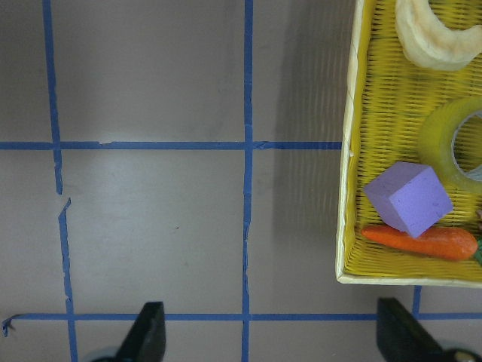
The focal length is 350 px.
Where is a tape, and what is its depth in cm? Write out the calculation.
Pixel: (439, 131)
Edges: (449, 102), (449, 183)
Apparent size = 183 - 102 = 81 px
Physical size ≈ 9.7 cm
Depth = focal length · physical size / apparent size = 350 · 9.7 / 81 = 41.9 cm
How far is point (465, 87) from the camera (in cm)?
43.0
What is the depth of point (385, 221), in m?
0.438
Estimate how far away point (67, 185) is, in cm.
45.3
